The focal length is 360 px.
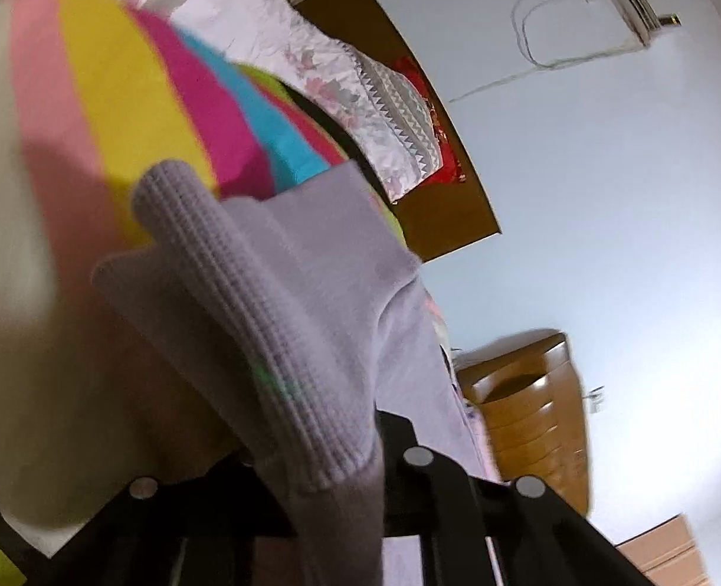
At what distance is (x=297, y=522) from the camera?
2.63 inches

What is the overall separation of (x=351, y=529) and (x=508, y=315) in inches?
71.19

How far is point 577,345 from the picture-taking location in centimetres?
168.1

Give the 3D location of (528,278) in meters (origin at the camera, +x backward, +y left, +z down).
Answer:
(-1.649, -0.822, -0.070)

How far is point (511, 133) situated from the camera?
4.855 feet

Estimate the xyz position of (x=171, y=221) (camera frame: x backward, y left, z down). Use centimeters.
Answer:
(-6.6, 3.8, -1.5)

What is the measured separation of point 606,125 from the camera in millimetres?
1354

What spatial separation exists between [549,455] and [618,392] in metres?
0.561

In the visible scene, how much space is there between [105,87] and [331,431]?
0.138 m

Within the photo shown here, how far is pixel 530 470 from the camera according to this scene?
171.7 cm

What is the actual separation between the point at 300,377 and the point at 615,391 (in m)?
2.291

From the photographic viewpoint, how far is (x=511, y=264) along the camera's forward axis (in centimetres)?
164.8

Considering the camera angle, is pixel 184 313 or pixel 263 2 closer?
pixel 184 313

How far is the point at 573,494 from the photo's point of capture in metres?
1.805

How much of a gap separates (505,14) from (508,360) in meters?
1.735

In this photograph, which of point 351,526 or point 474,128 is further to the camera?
point 474,128

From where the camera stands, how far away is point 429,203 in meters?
1.613

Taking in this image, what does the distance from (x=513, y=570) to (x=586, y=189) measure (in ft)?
6.091

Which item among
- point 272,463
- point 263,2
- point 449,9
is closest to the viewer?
point 272,463

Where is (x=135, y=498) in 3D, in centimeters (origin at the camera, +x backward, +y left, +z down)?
(-6.0, 4.9, 4.6)

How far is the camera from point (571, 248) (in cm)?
156.5

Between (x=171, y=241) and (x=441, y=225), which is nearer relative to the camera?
(x=171, y=241)

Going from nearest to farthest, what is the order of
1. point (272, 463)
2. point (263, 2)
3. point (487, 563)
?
point (487, 563), point (272, 463), point (263, 2)
